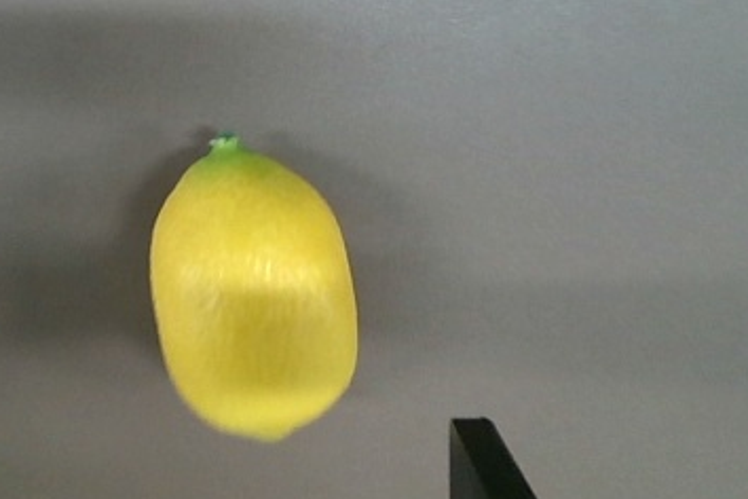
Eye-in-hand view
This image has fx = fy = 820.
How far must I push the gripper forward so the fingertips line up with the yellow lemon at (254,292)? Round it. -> Around 6 cm forward.
